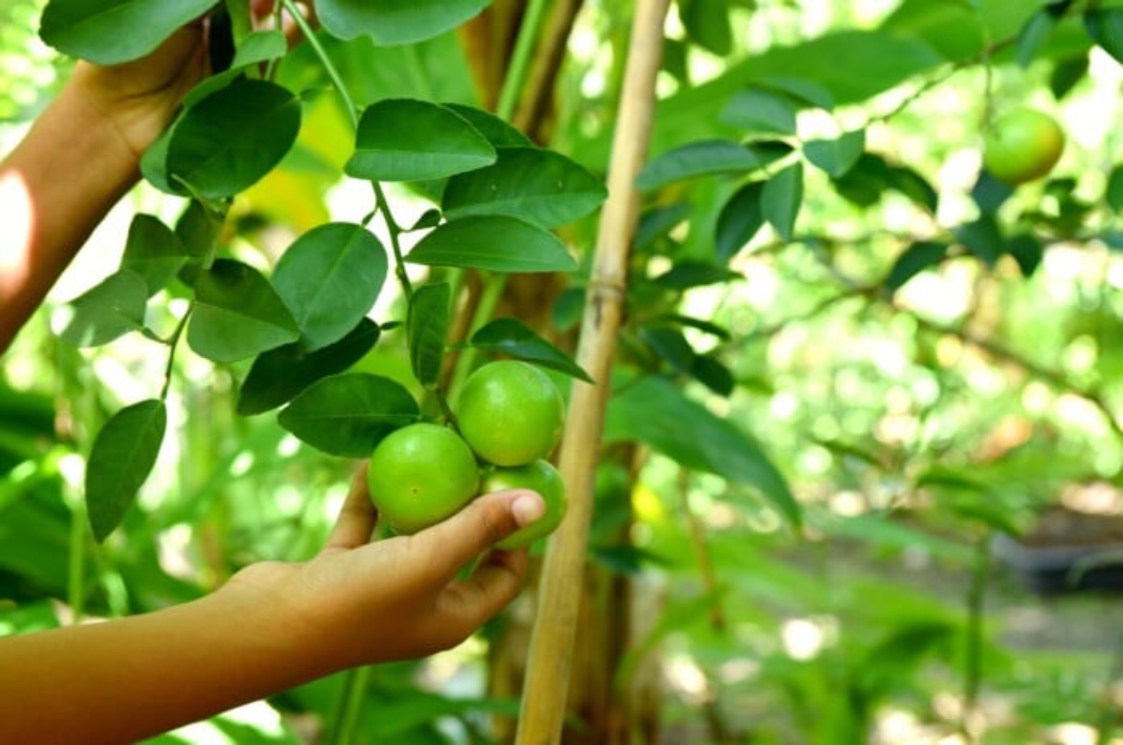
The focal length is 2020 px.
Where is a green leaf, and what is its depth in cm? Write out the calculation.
Position in the image: (695, 439)
Opposite edges: (616, 395), (799, 506)
Size in the image = √((799 − 616)² + (506 − 395)²) = 214 px
True size ≈ 14.0 cm
Distance from the camera = focal length × true size / size in the image = 2020 × 14.0 / 214 = 132.1 cm
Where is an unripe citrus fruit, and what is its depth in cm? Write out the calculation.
Position in the image: (421, 476)
Opposite edges: (376, 506), (467, 445)
Size in the image = √((467 − 376)² + (506 − 445)²) = 110 px
True size ≈ 4.4 cm
Distance from the camera = focal length × true size / size in the image = 2020 × 4.4 / 110 = 80.8 cm
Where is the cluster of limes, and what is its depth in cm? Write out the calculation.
Position in the image: (475, 453)
Opposite edges: (374, 504), (563, 407)
Size in the image = √((563 − 374)² + (504 − 407)²) = 212 px
True size ≈ 8.7 cm
Distance from the camera = focal length × true size / size in the image = 2020 × 8.7 / 212 = 82.9 cm
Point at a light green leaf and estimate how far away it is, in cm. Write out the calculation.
Position in the image: (493, 246)
Opposite edges: (417, 243), (568, 252)
Size in the image = √((568 − 417)² + (252 − 243)²) = 151 px
True size ≈ 6.3 cm
Distance from the camera = focal length × true size / size in the image = 2020 × 6.3 / 151 = 84.3 cm
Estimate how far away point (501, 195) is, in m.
0.859
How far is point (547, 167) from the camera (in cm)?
85.6
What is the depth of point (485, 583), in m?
0.884
